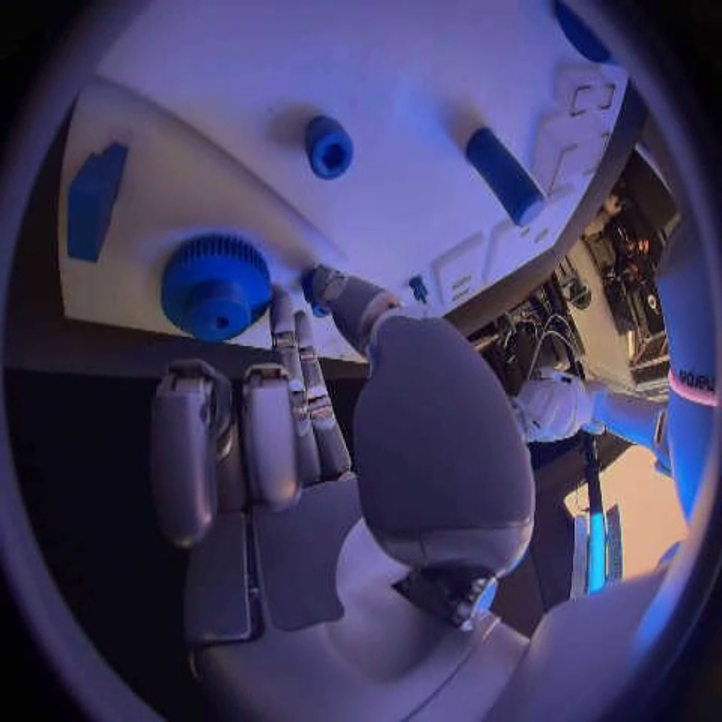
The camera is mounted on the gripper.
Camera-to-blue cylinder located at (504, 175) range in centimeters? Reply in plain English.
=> Somewhere near 5.7 centimeters.
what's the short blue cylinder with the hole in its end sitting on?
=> a white surface
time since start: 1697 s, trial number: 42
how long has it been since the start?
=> 1697 s
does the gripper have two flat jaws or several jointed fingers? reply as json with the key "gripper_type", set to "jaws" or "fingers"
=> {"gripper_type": "fingers"}
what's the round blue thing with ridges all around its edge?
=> it's a toothed gear.
